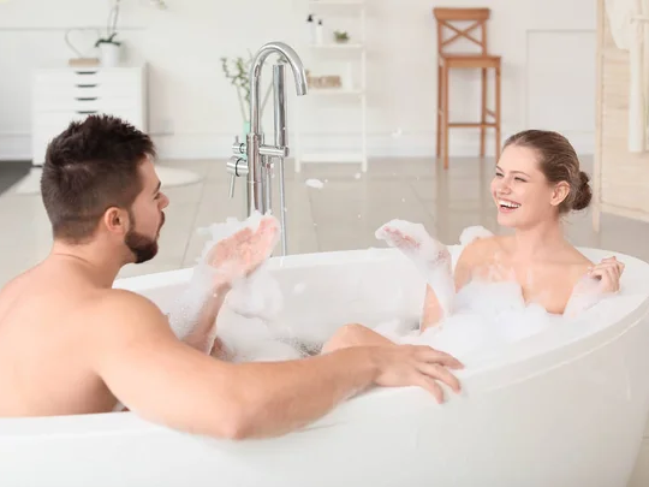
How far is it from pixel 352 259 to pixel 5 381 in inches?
46.6

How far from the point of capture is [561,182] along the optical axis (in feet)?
7.79

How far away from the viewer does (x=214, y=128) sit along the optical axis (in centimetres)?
738

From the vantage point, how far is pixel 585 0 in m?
7.32

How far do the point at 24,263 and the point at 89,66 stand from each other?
2.64 m

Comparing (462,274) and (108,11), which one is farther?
(108,11)

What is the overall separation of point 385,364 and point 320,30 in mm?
5440

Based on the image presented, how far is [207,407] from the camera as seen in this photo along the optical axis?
144 cm

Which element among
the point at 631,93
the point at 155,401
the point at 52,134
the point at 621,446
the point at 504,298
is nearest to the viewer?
the point at 155,401

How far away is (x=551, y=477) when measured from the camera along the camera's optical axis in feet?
6.12

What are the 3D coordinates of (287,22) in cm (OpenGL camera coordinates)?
(-24, 144, -719)

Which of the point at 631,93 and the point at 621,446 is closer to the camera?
the point at 621,446

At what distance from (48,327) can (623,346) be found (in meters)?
1.01

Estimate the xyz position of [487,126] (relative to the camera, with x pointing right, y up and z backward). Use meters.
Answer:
(1.03, 0.74, -7.04)

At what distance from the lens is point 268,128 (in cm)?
740

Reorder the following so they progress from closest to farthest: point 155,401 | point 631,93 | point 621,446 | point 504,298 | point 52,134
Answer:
point 155,401 < point 621,446 < point 504,298 < point 631,93 < point 52,134

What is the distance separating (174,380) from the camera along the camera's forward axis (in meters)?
1.43

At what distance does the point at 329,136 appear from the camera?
24.2ft

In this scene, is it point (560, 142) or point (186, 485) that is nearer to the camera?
point (186, 485)

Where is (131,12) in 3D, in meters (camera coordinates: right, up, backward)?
(-1.25, 1.49, -7.15)

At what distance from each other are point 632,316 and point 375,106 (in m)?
5.49

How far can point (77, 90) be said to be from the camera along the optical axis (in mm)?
6758

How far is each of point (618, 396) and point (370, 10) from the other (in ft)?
18.4
